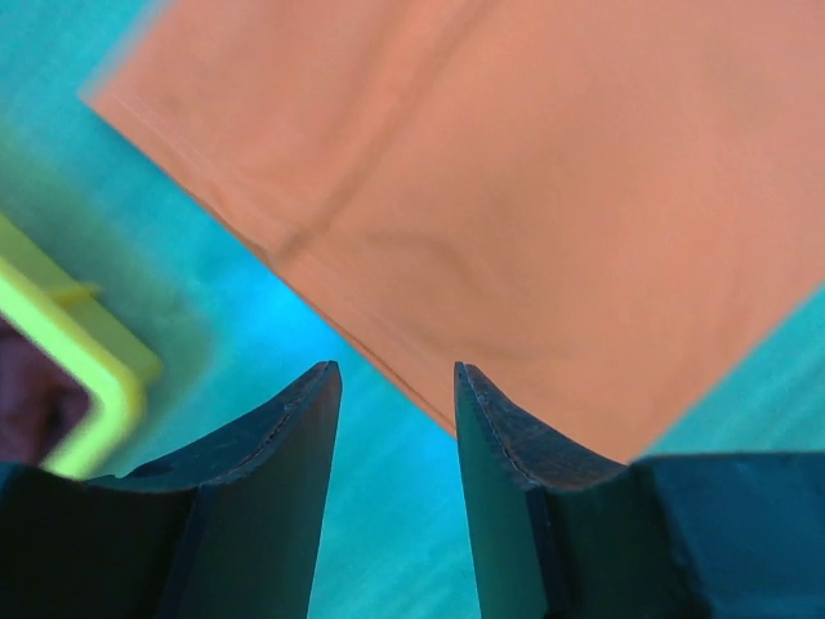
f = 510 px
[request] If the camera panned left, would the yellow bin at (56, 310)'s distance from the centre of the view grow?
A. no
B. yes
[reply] A
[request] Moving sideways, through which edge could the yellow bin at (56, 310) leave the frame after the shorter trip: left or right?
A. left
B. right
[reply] A
